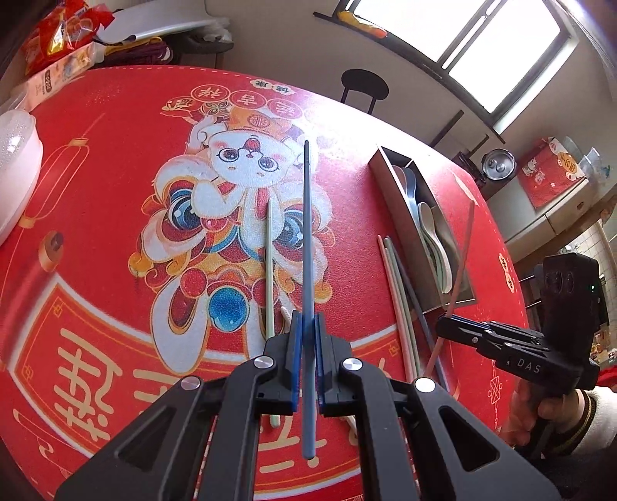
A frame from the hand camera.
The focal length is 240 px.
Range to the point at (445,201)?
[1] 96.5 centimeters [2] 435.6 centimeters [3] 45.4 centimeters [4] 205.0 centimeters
3
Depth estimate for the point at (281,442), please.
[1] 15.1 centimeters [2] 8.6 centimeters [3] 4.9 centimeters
1
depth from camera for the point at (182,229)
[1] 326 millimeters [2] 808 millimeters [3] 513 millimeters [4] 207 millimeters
4
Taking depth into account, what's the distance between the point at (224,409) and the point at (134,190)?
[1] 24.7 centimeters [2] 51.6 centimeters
1
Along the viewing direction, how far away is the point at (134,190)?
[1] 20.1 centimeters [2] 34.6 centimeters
1
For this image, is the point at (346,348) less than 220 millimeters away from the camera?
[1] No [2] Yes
2
